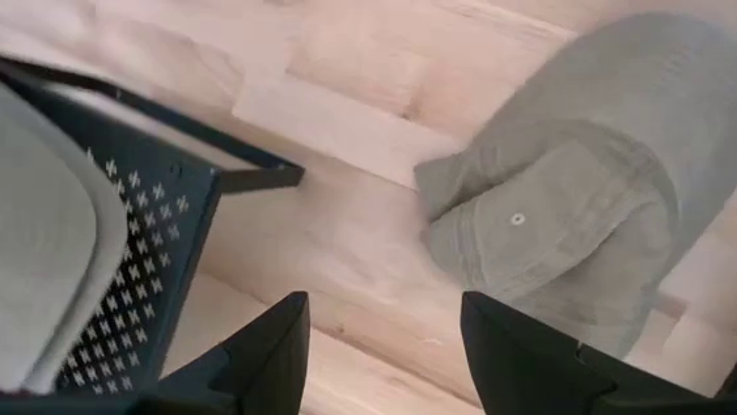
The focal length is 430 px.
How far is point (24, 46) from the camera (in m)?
0.40
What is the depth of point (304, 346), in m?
0.10
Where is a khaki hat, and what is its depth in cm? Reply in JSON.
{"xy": [587, 187], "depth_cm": 24.6}
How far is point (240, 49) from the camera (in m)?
0.35
